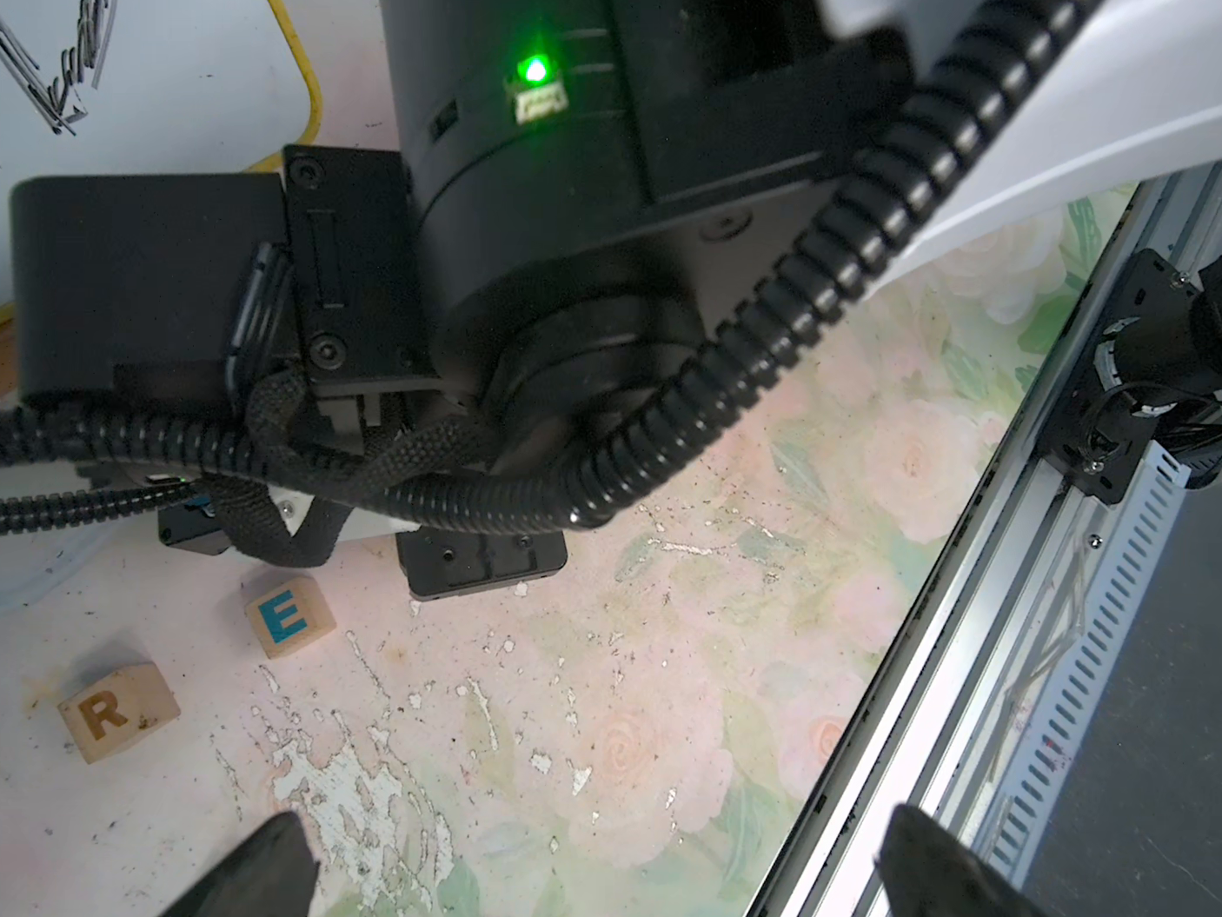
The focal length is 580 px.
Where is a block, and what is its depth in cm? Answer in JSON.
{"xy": [122, 706], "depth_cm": 27.2}
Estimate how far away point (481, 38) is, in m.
0.084
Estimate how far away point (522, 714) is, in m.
0.329
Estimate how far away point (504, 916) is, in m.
0.312
